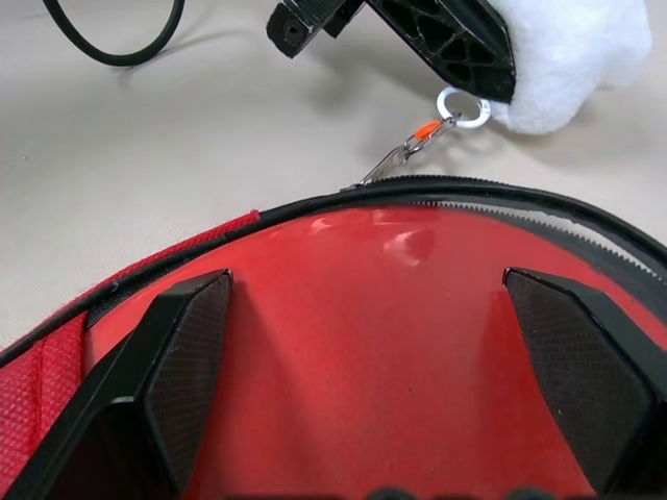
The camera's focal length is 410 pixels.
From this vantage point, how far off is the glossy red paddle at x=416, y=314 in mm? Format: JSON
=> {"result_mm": 106}
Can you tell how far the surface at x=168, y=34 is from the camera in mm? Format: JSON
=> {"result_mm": 203}
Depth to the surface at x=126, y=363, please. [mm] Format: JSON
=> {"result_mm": 64}
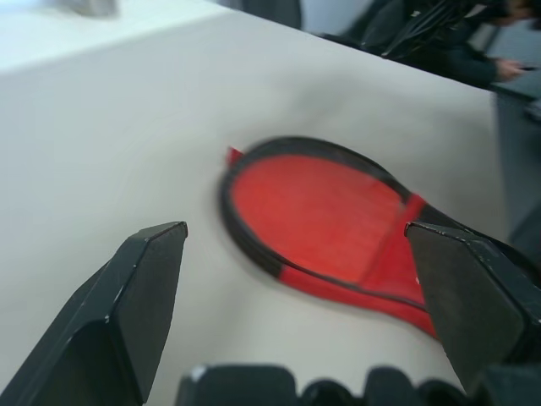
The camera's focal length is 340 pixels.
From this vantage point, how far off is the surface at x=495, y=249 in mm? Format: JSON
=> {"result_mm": 73}
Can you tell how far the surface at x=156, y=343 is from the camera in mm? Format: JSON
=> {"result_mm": 74}
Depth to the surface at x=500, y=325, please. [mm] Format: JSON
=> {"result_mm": 64}
